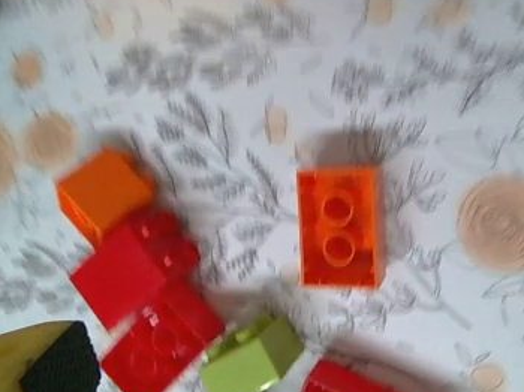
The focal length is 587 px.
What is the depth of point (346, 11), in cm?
25.4
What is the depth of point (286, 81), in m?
0.261
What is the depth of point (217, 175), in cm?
26.9
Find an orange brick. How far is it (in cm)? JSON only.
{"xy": [337, 226], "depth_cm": 23.7}
